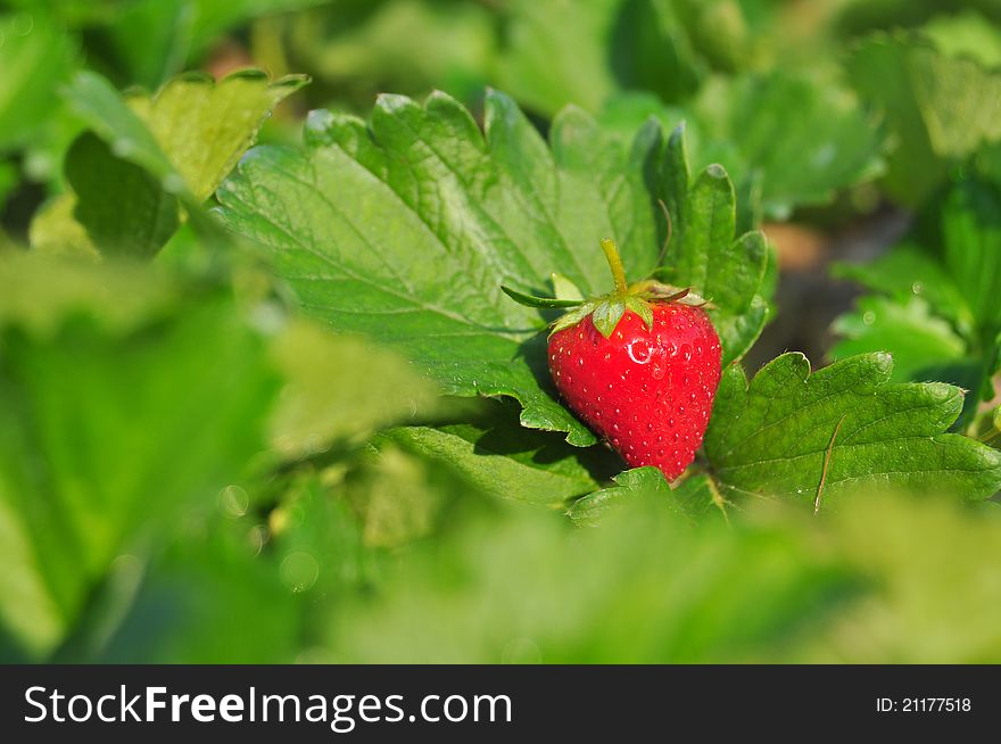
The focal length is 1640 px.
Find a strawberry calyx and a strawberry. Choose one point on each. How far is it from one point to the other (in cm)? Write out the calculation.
Strawberry calyx: at (610, 302), depth ≈ 27.9 cm
Strawberry: at (637, 368), depth ≈ 27.6 cm
Offset across the image ≈ 1.2 cm
Depth offset = 27.9 − 27.6 = 0.3 cm
Distance = √(offset across the image² + depth offset²) = √(1.2² + 0.3²) = 1.2 cm
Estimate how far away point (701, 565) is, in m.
0.197
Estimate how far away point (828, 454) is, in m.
0.274
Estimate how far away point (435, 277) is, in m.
0.300
